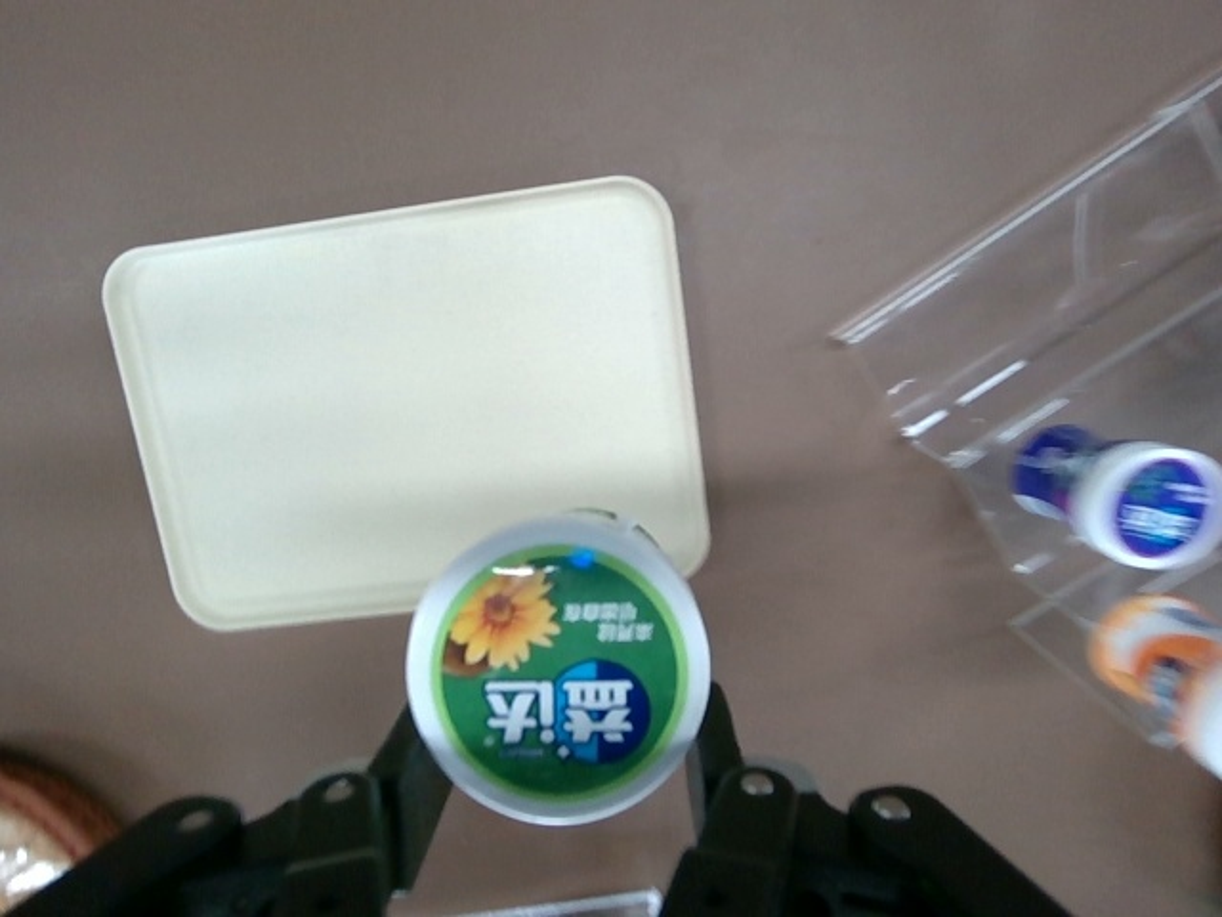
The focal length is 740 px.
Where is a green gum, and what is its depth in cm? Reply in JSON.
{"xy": [558, 671], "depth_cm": 13.3}
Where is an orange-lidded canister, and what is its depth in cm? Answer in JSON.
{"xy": [1156, 650], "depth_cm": 31.2}
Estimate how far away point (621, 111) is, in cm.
45.7
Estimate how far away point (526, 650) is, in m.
0.133
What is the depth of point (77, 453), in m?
0.512
